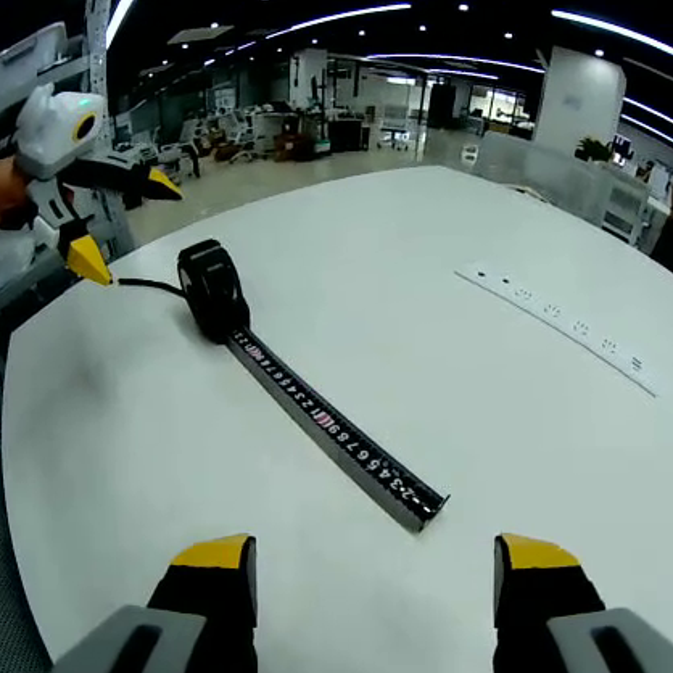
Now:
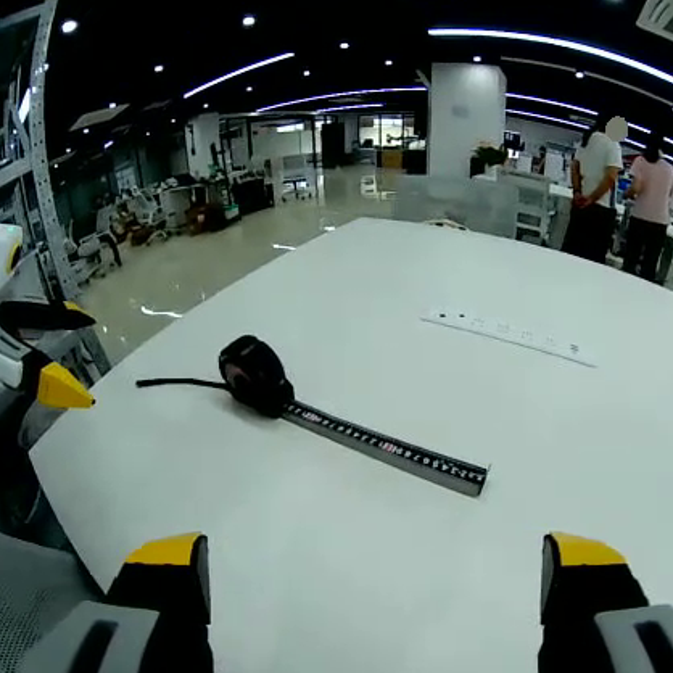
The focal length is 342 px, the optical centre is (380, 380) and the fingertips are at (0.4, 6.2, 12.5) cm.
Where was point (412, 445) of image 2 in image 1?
[355, 426]
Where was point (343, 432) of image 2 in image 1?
[279, 381]
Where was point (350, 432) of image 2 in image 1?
[286, 383]
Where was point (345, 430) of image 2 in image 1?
[282, 379]
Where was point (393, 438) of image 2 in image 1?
[334, 408]
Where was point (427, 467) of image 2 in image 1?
[360, 466]
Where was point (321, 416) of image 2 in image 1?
[265, 353]
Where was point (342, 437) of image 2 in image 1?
[275, 386]
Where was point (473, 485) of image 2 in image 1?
[415, 518]
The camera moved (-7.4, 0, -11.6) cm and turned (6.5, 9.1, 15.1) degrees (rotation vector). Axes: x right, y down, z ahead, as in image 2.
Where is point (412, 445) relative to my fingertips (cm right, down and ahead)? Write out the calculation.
Match in image 1: (355, 426)
Lens distortion: small
With the camera's turn undone = (355, 426) rotated by (-6.5, -9.1, -15.1) degrees = (317, 480)
Shift in x = 317 - 412 = -95 px
Pixels from centre = 317 - 380 = -63 px
Depth = (focal length * move right - pixels from centre * move ahead) / shift = (342 * (-7.4) - (-63) * (-11.6)) / (-95) = (-2530.8 - 730.8) / (-95) = -3261.6 / (-95) = 34.3 cm
Right of the camera = (x - centre x) * depth / focal length = (412 - 380) * 34.3 / 342 = 3.2 cm
Down from the camera = (y - centre y) * depth / focal length = (445 - 380) * 34.3 / 342 = 6.5 cm
Offset = (right, down, depth) - fingertips = (3.2, 6.5, 34.3) - (0.4, 6.2, 12.5) = (2.8, 0.3, 21.8) cm
Would closing now pinch that exact spot? no
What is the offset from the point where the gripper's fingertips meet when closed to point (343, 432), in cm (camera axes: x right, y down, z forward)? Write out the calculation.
Match in image 1: (279, 381)
Lens distortion: small
With the camera's turn undone = (279, 381) rotated by (-6.5, -9.1, -15.1) degrees = (225, 457)
Shift in x = 225 - 343 = -118 px
Pixels from centre = 225 - 380 = -155 px
Depth = (focal length * move right - pixels from centre * move ahead) / shift = (342 * (-7.4) - (-155) * (-11.6)) / (-118) = (-2530.8 - 1798) / (-118) = -4328.8 / (-118) = 36.7 cm
Right of the camera = (x - centre x) * depth / focal length = (343 - 380) * 36.7 / 342 = -4.0 cm
Down from the camera = (y - centre y) * depth / focal length = (432 - 380) * 36.7 / 342 = 5.6 cm
Offset = (right, down, depth) - fingertips = (-4.0, 5.6, 36.7) - (0.4, 6.2, 12.5) = (-4.4, -0.6, 24.2) cm
Would closing now pinch that exact spot? no
